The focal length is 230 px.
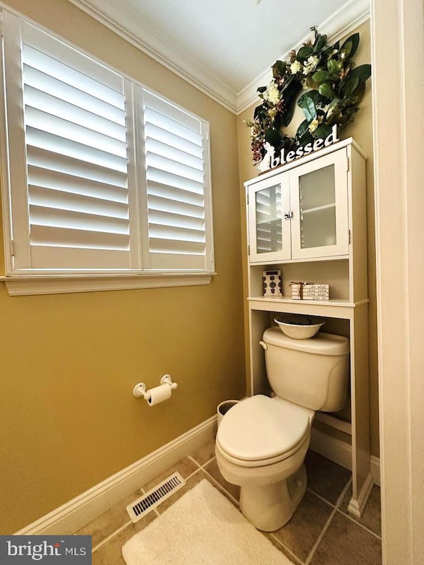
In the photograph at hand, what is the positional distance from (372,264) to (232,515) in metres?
1.43

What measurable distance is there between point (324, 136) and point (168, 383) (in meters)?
1.64

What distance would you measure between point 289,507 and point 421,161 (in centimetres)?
144

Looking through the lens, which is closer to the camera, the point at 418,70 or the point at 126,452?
the point at 418,70

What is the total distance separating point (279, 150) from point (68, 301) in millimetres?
1505

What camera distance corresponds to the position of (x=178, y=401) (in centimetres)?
145

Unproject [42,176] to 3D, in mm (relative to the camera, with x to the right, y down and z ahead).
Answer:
(-724, -452, 984)

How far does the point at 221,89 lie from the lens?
5.45 feet

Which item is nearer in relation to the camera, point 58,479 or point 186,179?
point 58,479

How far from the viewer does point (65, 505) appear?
103 cm

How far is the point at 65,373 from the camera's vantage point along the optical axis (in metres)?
1.05

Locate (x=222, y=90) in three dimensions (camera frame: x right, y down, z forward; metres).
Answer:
(0.08, -1.39, 1.67)

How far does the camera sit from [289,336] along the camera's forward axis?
1.37 metres

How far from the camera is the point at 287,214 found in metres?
1.34

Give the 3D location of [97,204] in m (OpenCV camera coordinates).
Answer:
(-0.56, -0.38, 1.13)

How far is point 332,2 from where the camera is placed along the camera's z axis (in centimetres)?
120

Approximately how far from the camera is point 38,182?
38.5 inches

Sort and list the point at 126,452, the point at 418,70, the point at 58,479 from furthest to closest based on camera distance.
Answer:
1. the point at 126,452
2. the point at 58,479
3. the point at 418,70

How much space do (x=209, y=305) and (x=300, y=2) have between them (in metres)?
1.74

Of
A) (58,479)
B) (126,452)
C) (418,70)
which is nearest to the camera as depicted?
(418,70)

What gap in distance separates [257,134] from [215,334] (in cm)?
141

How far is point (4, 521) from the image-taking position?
907mm

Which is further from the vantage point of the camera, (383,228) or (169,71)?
(169,71)
